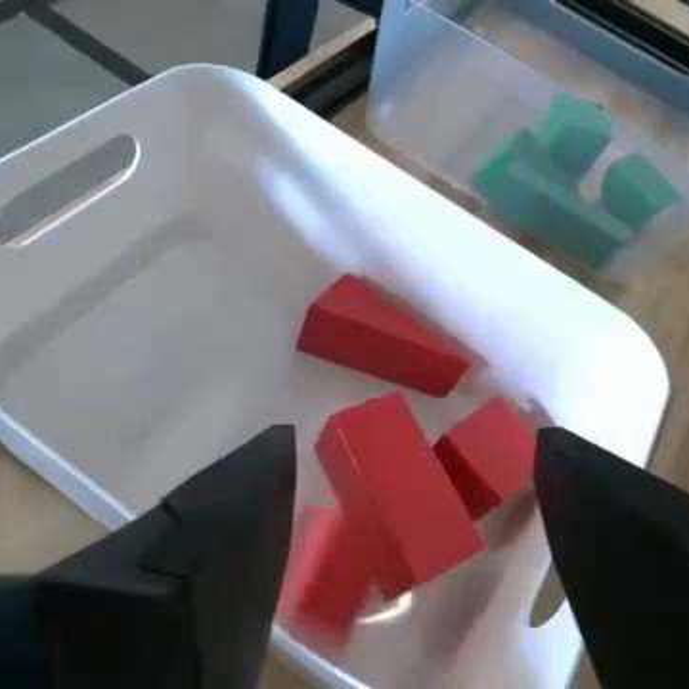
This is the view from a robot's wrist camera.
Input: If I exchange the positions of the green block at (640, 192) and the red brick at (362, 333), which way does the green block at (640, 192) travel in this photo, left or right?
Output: Left
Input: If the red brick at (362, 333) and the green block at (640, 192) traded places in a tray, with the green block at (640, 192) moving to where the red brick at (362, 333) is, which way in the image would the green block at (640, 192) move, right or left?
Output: Left
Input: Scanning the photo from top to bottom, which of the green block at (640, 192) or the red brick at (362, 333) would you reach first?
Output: The green block
